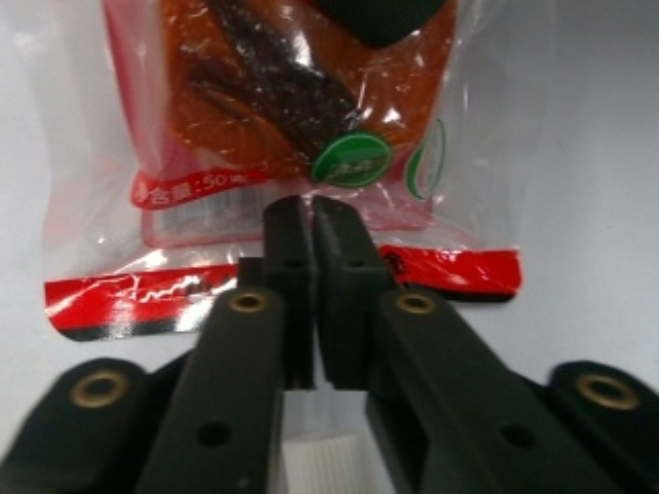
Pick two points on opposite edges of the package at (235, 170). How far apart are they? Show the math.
Physical size ≈ 13.3 cm
Edge pixels: (54, 170), (526, 170)
Apparent size = 526 - 54 = 472 px
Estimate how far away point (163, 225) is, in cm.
10.1
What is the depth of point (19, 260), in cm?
11.1
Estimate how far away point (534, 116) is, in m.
0.14
